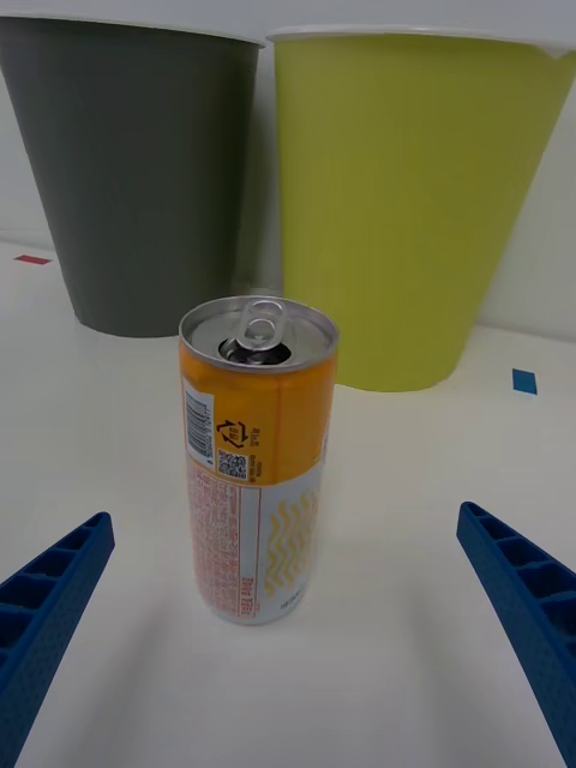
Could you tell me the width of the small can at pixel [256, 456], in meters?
Close to 0.047 meters.
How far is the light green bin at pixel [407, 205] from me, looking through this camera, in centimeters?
28.6 centimeters from the camera.
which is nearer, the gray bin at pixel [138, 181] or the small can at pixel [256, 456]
The small can, I think.
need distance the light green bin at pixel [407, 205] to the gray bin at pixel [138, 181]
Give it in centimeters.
Straight line: 19.4 centimeters.
